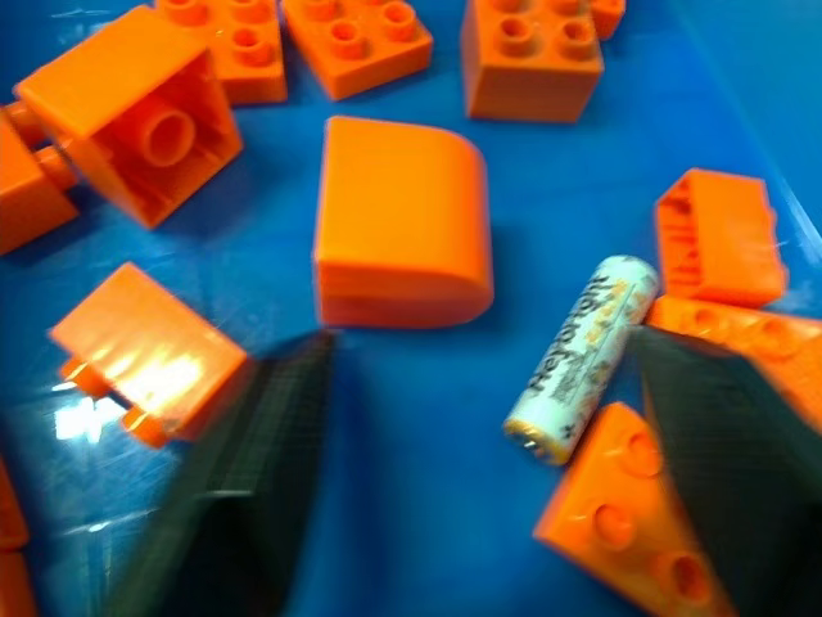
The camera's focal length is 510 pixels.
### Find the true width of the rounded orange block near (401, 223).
~0.033m

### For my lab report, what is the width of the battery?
~0.014m

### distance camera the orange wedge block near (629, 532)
~0.091m

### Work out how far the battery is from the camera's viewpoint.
~0.102m

